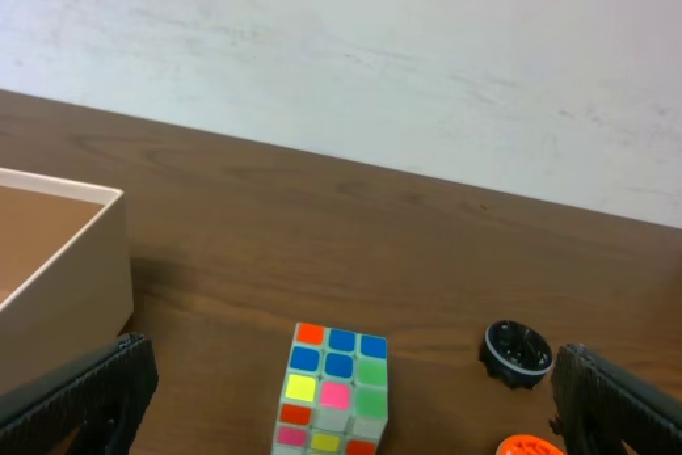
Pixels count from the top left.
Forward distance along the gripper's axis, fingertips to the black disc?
17.9 centimetres.

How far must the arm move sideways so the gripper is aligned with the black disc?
12.5 centimetres right.

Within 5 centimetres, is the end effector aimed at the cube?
Nope.

